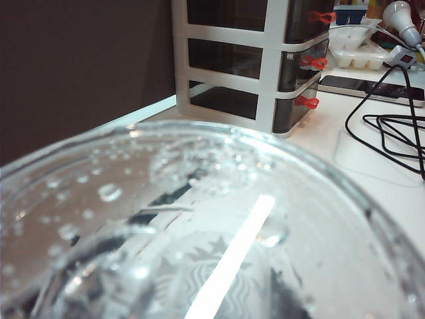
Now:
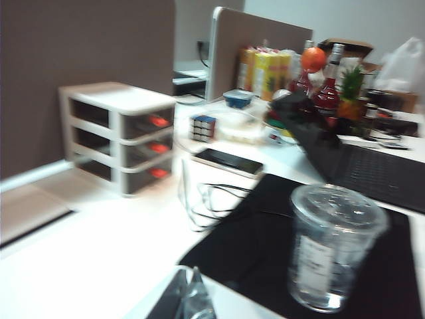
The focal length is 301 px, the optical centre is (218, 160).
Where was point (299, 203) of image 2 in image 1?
out of view
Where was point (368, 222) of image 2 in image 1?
out of view
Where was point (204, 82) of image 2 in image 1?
hidden
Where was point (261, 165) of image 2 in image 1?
[421, 90]
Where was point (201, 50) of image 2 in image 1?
out of view
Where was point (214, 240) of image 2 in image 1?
out of view
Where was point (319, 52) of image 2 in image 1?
out of view
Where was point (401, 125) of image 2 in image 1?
out of view
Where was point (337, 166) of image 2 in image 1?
out of view
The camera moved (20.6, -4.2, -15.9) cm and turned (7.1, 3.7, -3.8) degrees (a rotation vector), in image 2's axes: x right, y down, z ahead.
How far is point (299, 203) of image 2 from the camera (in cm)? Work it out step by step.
Match in image 1: out of view, so can't triangulate
Estimated depth ≈ 31.8 cm
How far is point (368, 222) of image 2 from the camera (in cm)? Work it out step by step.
Match in image 1: out of view, so can't triangulate
Estimated depth ≈ 29.4 cm
